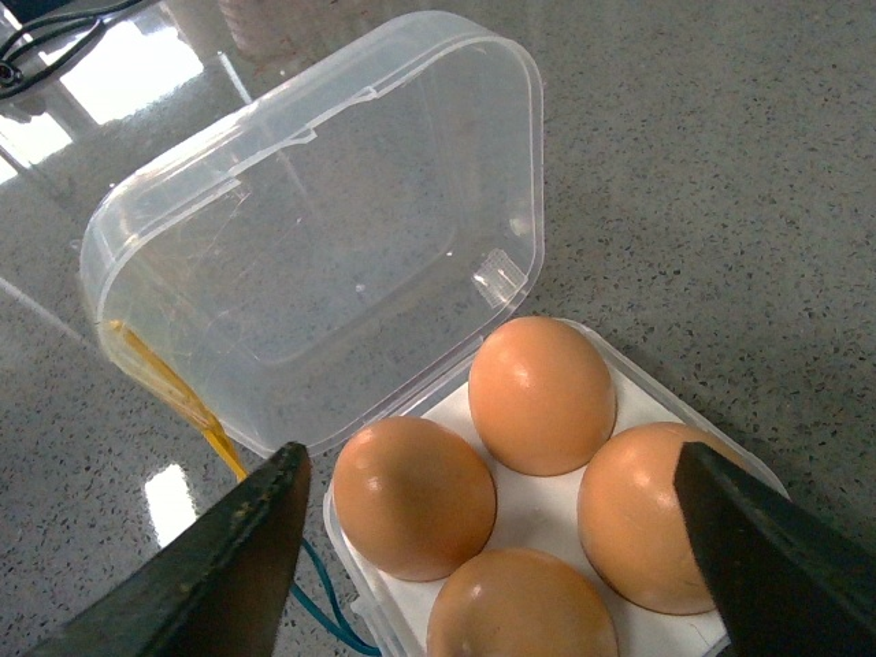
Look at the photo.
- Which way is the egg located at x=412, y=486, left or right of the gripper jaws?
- Left for the egg located at x=412, y=486.
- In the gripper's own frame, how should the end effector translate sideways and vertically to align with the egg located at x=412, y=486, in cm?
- You'd move 1.4 cm left and 2.5 cm down.
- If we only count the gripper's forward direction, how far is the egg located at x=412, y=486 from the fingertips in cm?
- Looks like 1.7 cm.
